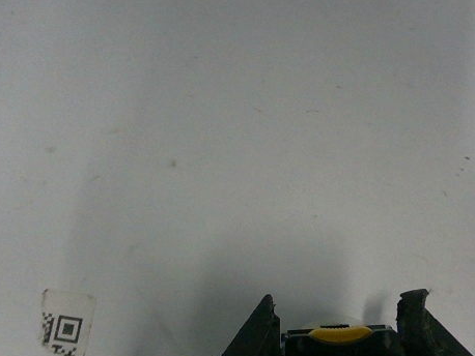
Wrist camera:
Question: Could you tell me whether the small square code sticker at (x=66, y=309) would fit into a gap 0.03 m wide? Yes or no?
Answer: Yes

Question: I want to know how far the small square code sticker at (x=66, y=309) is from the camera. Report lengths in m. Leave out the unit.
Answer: 0.126

